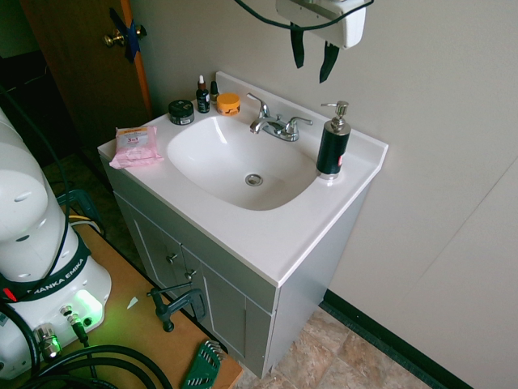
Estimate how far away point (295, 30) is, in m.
0.64
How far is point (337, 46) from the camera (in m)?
0.58
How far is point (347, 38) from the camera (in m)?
0.53
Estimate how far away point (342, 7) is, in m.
0.50
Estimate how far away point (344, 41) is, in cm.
54.0
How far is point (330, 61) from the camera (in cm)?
61.2
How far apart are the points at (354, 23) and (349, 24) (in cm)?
1.0
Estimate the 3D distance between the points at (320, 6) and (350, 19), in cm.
7.1
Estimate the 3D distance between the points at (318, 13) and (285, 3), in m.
0.09
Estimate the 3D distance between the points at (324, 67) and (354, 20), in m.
0.12
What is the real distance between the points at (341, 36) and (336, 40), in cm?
1.5
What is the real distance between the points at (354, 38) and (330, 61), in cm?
7.6
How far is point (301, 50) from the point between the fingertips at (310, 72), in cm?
5.0
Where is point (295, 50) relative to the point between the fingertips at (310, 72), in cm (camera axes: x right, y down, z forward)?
-3.3, -4.1, -1.3
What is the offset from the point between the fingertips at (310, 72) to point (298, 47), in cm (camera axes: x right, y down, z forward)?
-2.8, -4.7, -1.5
